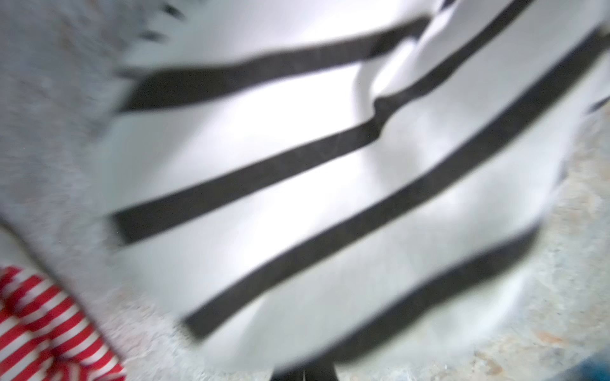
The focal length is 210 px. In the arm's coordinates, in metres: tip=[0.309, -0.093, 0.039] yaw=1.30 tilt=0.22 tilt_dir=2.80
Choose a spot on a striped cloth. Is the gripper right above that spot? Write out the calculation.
Striped cloth: pixel (54, 347)
Spot straight below the gripper: (298, 269)
Gap right in the picture ≈ -0.133 m
Gap up in the picture ≈ -0.032 m
Picture right, in the arm's axes = (cos(yaw), sin(yaw)) = (cos(1.30), sin(1.30)) = (0.267, 0.964)
Picture up, in the arm's axes = (-sin(yaw), cos(yaw)) = (-0.964, 0.267)
Move = gap right × picture right + gap up × picture up = -0.133 × (0.267, 0.964) + (-0.032) × (-0.964, 0.267) = (-0.005, -0.137) m
Target = tip + move = (0.309, -0.093) + (-0.005, -0.137) = (0.304, -0.230) m
Distance to move = √((-0.005)² + (-0.137)²) = 0.137 m
Lined up (within 0.02 m)? 0.137 ≥ 0.02, so no
